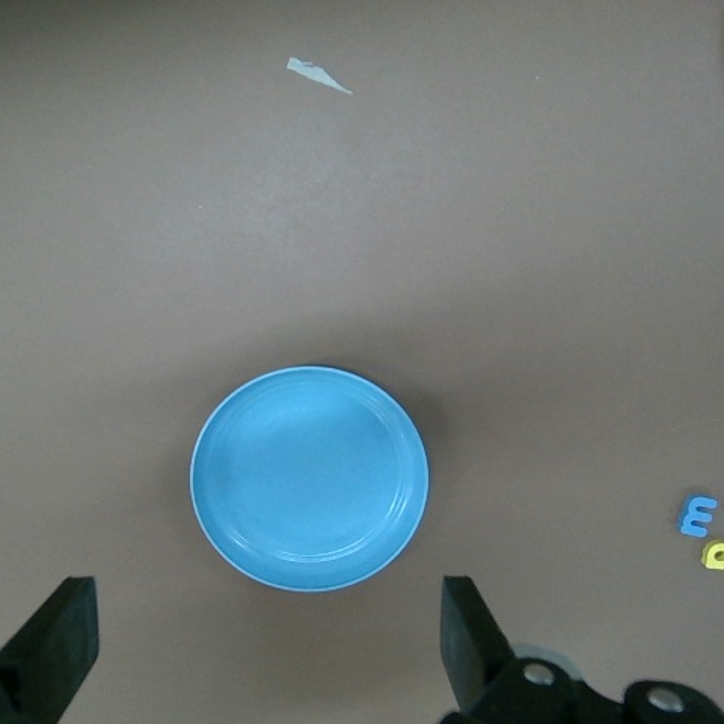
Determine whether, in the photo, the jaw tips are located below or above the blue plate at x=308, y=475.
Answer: below
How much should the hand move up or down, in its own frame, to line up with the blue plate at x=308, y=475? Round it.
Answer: down 6 centimetres
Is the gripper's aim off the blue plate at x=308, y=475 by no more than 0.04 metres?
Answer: nope
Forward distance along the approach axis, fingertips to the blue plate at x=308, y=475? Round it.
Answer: 34 centimetres
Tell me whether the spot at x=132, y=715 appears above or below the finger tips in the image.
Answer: below
